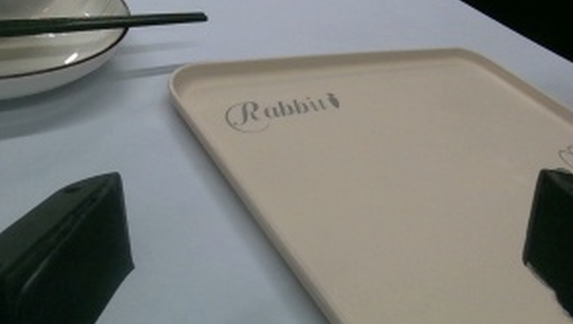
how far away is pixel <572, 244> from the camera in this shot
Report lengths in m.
Looks like 0.079 metres.
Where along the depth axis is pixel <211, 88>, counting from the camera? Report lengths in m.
Its depth is about 0.293 metres.
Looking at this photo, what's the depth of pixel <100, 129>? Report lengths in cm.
23.5 centimetres, roughly.
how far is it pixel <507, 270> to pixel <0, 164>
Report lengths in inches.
Just about 10.6 inches.
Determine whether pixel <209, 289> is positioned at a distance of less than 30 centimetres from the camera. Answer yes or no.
Yes
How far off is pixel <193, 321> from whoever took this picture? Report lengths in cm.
Looks like 16.6 centimetres.
